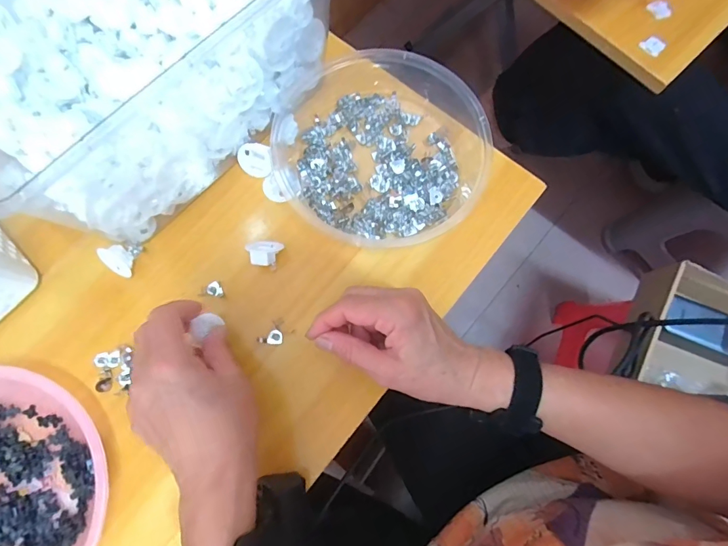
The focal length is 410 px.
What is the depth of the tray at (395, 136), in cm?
37.5
